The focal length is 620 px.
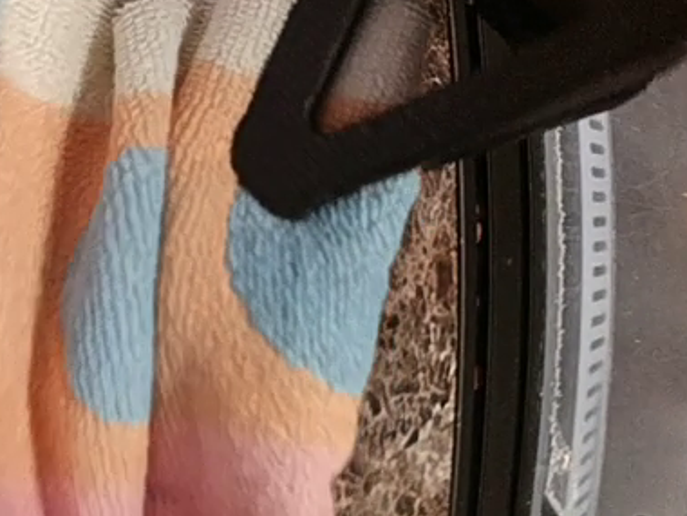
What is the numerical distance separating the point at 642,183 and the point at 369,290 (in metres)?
0.264

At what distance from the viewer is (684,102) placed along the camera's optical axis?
389 mm

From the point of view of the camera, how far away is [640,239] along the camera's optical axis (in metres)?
0.308

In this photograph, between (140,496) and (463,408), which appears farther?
(463,408)

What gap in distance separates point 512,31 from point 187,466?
0.330ft

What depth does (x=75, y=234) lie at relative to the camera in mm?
98

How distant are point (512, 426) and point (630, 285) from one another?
4.78 inches

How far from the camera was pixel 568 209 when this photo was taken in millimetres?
239

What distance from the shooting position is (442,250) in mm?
187

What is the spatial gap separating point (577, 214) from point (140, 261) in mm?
201

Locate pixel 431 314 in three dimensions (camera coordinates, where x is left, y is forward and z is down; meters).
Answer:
(-0.026, 0.183, 0.017)

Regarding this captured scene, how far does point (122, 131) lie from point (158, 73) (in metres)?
0.013

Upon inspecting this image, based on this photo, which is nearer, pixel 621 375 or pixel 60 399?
pixel 60 399

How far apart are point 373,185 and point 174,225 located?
1.33 inches

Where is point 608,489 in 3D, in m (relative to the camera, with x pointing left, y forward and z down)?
(-0.143, 0.296, 0.121)

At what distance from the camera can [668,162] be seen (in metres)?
0.349

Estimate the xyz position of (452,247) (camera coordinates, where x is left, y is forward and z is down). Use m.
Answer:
(-0.034, 0.190, -0.003)

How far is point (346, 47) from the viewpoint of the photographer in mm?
102

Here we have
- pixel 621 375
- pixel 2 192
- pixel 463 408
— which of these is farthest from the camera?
pixel 621 375

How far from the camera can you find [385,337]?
169 millimetres

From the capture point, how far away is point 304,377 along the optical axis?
0.317 ft

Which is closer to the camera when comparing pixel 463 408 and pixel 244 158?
pixel 244 158

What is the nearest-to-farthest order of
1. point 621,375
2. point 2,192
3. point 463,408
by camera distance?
point 2,192 → point 463,408 → point 621,375
